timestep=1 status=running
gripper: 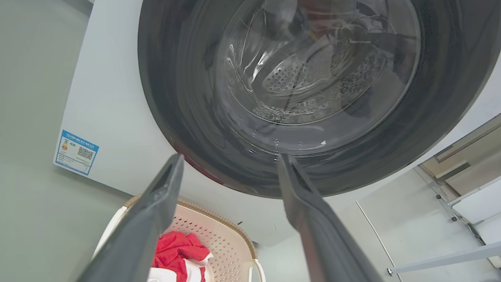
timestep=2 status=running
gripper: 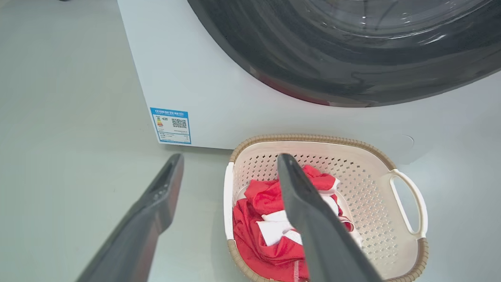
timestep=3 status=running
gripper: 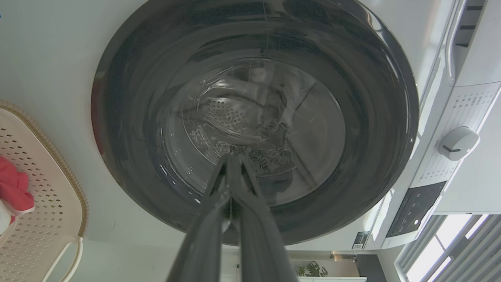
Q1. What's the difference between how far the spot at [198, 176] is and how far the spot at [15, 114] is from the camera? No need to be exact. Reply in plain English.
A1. The gap is 0.14 m.

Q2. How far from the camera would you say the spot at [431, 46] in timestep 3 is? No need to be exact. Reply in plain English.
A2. Approximately 0.31 m.

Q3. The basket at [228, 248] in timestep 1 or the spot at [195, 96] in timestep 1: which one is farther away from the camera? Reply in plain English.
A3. The basket at [228, 248] in timestep 1 sits farther back.

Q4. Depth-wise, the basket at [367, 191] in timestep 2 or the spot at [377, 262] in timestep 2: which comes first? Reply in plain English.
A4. The spot at [377, 262] in timestep 2 is closer.

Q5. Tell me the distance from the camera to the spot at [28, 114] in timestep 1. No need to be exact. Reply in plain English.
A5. I'd say 0.49 m.

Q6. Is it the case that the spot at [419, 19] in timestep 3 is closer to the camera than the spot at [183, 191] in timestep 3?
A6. Yep

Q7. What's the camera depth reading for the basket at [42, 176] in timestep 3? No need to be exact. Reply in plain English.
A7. The basket at [42, 176] in timestep 3 sits about 0.36 m away.

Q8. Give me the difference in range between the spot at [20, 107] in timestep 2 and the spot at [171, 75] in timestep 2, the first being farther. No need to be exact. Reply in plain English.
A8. Roughly 0.16 m.

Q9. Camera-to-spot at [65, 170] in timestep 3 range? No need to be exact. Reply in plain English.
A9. I'd estimate 0.37 m.

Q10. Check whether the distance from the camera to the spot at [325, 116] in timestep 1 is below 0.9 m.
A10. Yep

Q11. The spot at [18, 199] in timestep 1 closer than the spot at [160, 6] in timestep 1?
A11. Nope

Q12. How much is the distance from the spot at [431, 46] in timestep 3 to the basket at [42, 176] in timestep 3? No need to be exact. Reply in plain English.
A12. My estimate is 0.61 m.

